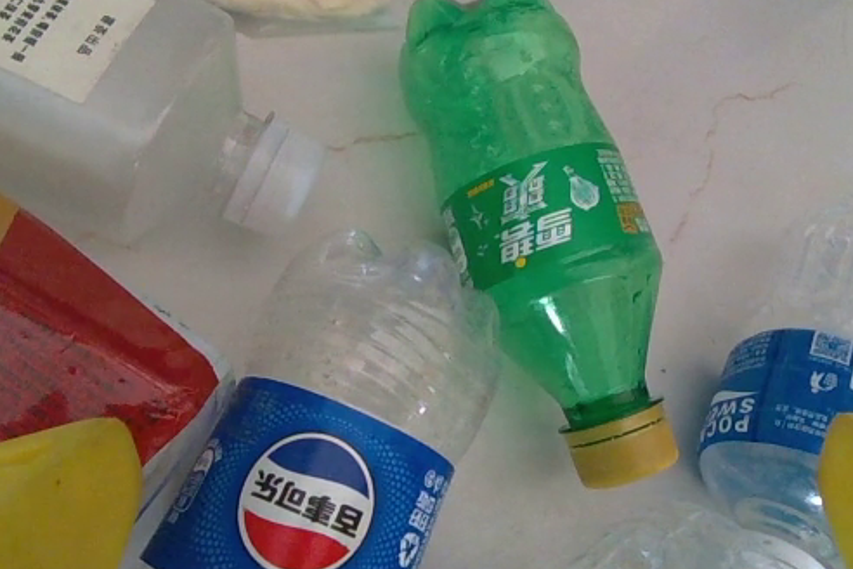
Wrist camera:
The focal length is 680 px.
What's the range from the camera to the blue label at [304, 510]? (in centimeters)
Around 13.3cm.
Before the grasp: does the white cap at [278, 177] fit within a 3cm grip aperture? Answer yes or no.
Yes.
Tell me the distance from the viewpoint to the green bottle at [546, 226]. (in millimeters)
Looks like 188mm.
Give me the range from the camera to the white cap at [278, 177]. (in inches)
It's about 6.8in away.
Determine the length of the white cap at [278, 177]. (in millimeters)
I'd guess 27mm.
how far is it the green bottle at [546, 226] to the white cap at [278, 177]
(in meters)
That's roughly 0.073m.
